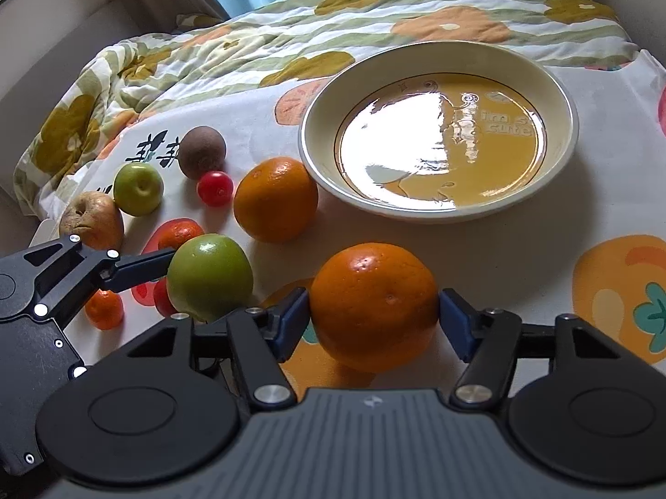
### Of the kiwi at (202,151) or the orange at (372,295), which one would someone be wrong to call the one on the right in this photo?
the kiwi

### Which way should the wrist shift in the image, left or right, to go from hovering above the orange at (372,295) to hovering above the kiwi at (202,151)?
left

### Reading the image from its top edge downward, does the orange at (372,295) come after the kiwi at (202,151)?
yes

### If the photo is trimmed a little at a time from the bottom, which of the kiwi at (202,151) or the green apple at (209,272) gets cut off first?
the green apple

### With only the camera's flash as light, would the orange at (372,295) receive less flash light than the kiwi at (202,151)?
no

